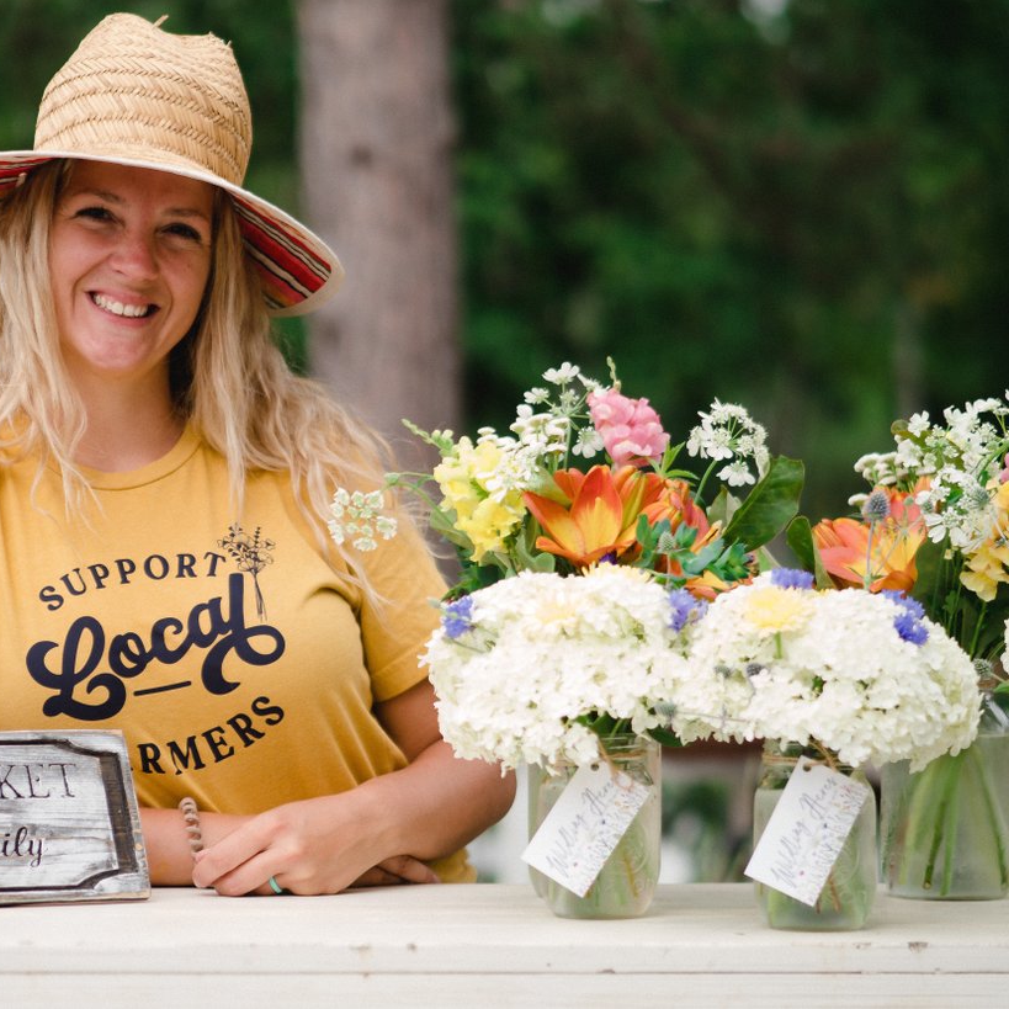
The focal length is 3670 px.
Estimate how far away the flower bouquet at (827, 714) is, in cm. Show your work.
Opposite edges: (914, 600), (750, 876)
Actual size ≈ 19.4 cm
Size in the image = sqrt((914 - 750)^2 + (876 - 600)^2) = 321 px
Distance = focal length * actual size / size in the image = 3670 * 19.4 / 321 = 221.8 cm
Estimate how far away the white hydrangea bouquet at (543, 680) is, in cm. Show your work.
Opposite edges: (425, 660), (687, 660)
Actual size ≈ 15.8 cm
Size in the image = 687 - 425 = 262 px
Distance = focal length * actual size / size in the image = 3670 * 15.8 / 262 = 221.3 cm
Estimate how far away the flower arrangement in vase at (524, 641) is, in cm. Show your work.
Opposite edges: (565, 362), (565, 917)
Actual size ≈ 34.6 cm
Size in the image = 917 - 362 = 555 px
Distance = focal length * actual size / size in the image = 3670 * 34.6 / 555 = 228.8 cm
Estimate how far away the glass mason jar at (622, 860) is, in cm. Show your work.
Opposite edges: (605, 739), (605, 919)
Actual size ≈ 11.2 cm
Size in the image = 919 - 739 = 180 px
Distance = focal length * actual size / size in the image = 3670 * 11.2 / 180 = 228.4 cm
